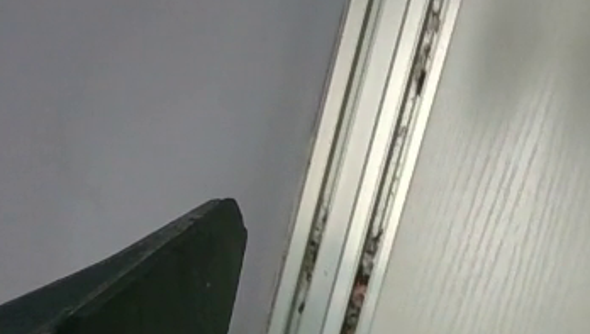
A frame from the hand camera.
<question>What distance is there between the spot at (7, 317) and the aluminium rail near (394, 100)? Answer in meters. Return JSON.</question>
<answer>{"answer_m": 0.280}</answer>
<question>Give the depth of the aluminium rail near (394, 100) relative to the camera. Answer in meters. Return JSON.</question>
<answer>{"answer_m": 0.363}</answer>
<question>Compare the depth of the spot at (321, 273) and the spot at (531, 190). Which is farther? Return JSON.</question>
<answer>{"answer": "spot at (321, 273)"}</answer>
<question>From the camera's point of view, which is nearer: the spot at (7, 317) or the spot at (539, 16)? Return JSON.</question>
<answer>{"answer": "spot at (7, 317)"}</answer>
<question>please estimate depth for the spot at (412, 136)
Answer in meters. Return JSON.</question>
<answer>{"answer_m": 0.350}</answer>
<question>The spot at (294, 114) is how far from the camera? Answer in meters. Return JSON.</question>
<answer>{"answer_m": 0.388}</answer>
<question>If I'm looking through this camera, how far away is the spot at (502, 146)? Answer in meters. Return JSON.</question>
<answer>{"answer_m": 0.327}</answer>
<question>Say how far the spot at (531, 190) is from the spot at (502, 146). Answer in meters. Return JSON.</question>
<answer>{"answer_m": 0.024}</answer>
